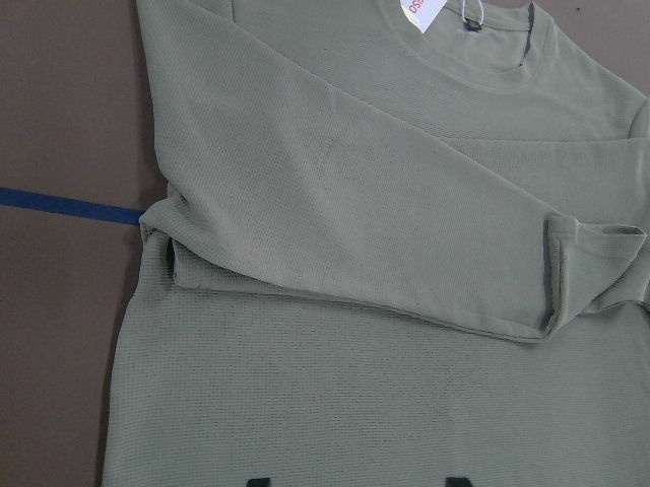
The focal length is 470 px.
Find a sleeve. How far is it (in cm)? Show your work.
Position in the image: (310, 192)
Endpoints: (154, 114), (566, 322)
Size in pixels = sqrt((566 - 154)^2 + (322 - 114)^2) = 462 px
Actual size: about 36.0 cm
Depth = focal length * actual size / size in pixels = 470 * 36.0 / 462 = 36.6 cm
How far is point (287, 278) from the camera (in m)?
0.314
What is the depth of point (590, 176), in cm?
47.4
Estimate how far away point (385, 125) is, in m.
0.383
